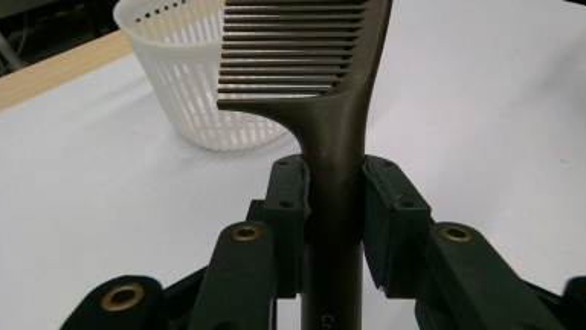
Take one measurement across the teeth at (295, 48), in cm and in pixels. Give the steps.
True size ≈ 3.6 cm
Edges: (223, 48), (353, 48)
Size in the image = 353 - 223 = 130 px
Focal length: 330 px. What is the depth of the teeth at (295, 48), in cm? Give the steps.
Distance from the camera = focal length · true size / size in the image = 330 · 3.6 / 130 = 9.1 cm
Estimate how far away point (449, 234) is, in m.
0.07
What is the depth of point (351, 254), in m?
0.10
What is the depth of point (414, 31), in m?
0.36
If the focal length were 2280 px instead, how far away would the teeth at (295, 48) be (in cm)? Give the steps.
Distance from the camera = focal length · true size / size in the image = 2280 · 3.6 / 130 = 63.1 cm
